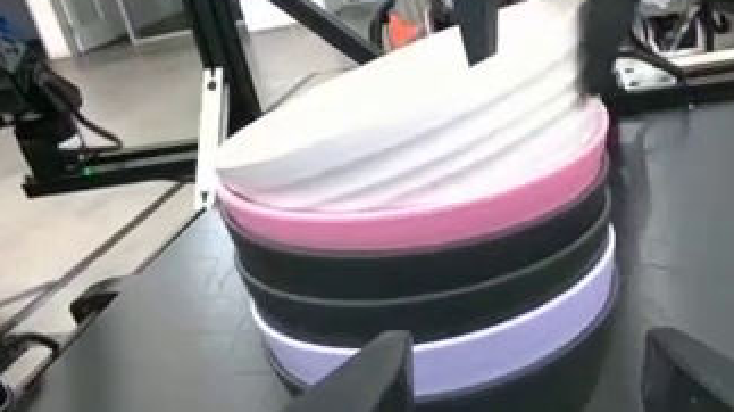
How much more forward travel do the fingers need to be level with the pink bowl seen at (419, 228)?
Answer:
107mm from the fingertips.
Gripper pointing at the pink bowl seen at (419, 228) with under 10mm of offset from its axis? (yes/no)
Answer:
No.
